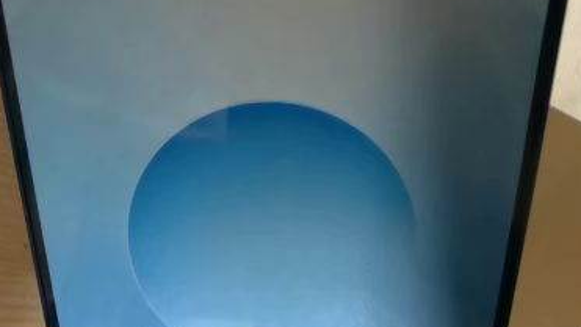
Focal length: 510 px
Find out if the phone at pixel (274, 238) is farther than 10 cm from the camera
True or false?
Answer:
False
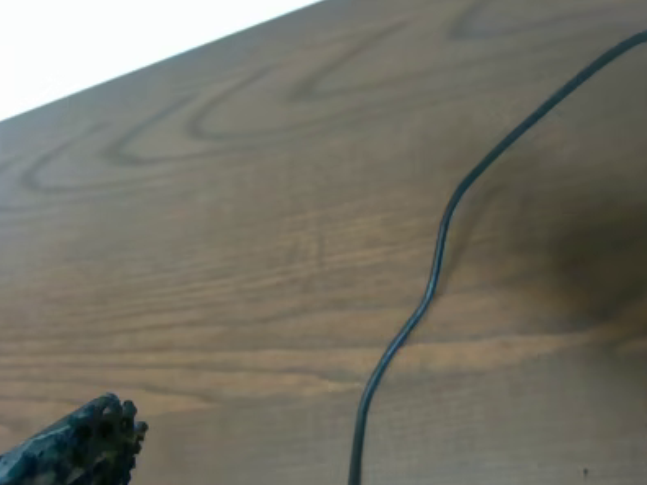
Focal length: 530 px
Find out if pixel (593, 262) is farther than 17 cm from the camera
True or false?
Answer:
True
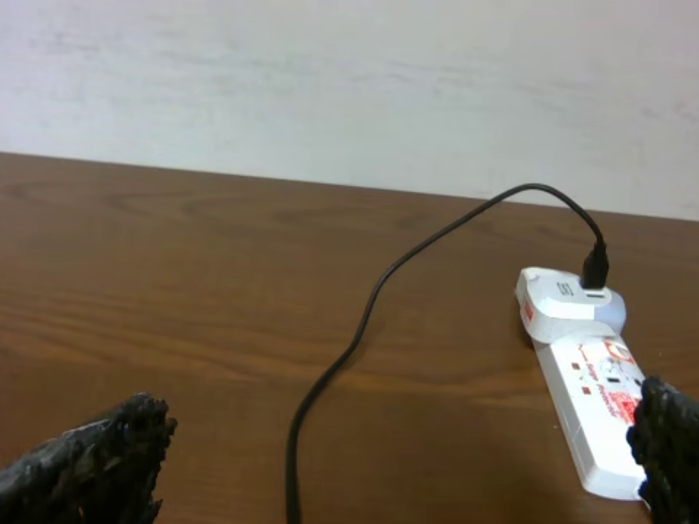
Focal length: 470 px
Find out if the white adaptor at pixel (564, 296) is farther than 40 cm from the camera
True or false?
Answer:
False
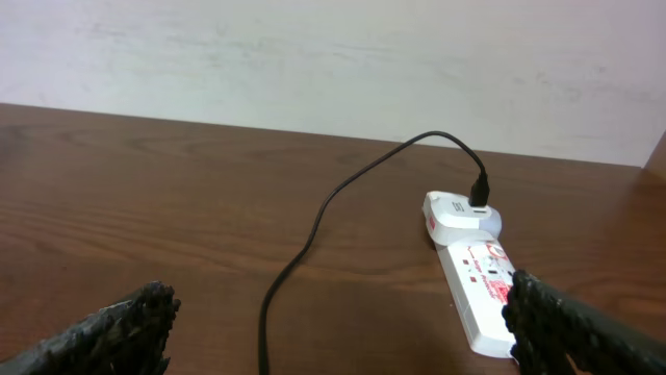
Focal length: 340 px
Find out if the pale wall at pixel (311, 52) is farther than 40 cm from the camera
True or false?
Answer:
True
